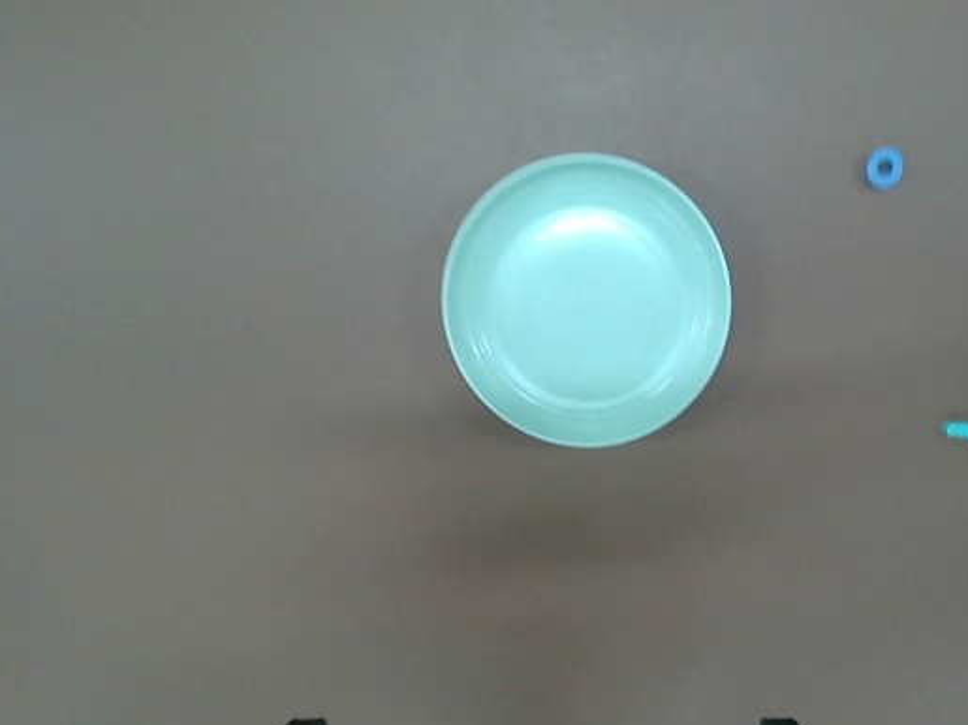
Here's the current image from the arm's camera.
<question>How much is the width of the green plate at pixel column 589, row 295?</question>
<answer>19.7 centimetres</answer>
<question>Estimate how far from the lens the green plate at pixel column 589, row 295 is.</question>
<answer>51.8 centimetres</answer>
